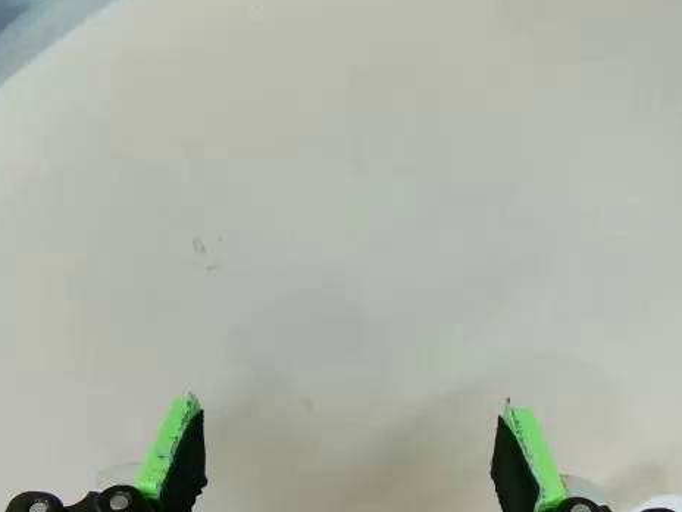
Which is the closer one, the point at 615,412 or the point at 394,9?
the point at 615,412

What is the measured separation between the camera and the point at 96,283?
0.255 m

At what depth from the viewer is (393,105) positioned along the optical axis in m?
0.251

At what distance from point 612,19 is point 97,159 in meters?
0.290

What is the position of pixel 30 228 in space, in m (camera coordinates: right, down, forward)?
(-0.174, -0.017, 0.265)

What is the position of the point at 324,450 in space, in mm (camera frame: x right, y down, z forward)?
(-7, 88, 230)

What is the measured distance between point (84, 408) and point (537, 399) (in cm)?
22.3

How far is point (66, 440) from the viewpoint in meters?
0.245

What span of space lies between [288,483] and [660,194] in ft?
0.744

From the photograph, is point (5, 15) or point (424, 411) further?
point (5, 15)

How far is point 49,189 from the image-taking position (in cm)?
26.7

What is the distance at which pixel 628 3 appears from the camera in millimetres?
247

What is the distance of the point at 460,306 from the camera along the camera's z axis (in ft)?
0.766

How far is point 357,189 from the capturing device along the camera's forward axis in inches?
9.71

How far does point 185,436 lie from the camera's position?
11.7 cm

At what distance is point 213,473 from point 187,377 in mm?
48

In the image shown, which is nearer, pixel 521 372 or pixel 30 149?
pixel 521 372

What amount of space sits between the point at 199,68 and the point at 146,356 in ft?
0.499

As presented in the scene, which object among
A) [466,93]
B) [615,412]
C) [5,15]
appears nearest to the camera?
[615,412]

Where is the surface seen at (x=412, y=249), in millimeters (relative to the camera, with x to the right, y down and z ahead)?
(32, -3, 240)

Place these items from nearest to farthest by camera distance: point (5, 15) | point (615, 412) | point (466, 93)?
point (615, 412) → point (466, 93) → point (5, 15)

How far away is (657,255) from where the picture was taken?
22.6 centimetres

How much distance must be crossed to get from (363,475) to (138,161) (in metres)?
0.192
